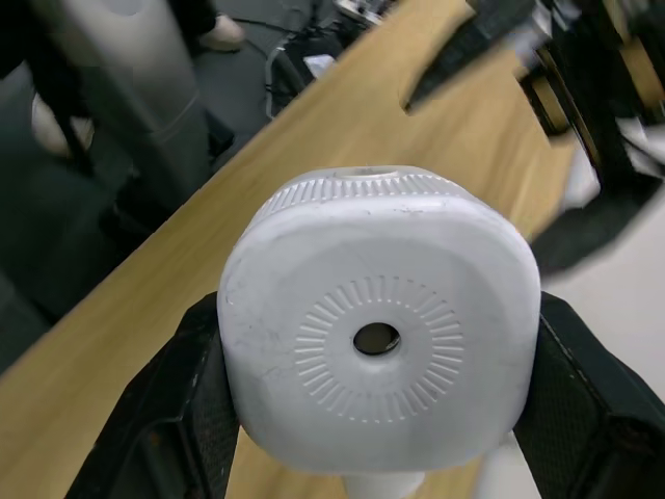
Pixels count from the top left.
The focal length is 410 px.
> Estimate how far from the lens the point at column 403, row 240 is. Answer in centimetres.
The range from the camera to the point at column 403, row 240 is 7 cm.
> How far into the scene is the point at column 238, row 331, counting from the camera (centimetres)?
The point at column 238, row 331 lies at roughly 7 cm from the camera.
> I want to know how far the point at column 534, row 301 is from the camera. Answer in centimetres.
The depth of the point at column 534, row 301 is 7 cm.
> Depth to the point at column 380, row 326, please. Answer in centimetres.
The camera sees the point at column 380, row 326 at a depth of 7 cm.
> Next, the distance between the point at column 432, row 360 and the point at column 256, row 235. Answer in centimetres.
The segment joining the point at column 432, row 360 and the point at column 256, row 235 has a length of 4 cm.
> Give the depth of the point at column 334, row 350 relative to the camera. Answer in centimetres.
The point at column 334, row 350 is at a depth of 7 cm.
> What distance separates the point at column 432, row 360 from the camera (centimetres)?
The camera sees the point at column 432, row 360 at a depth of 7 cm.
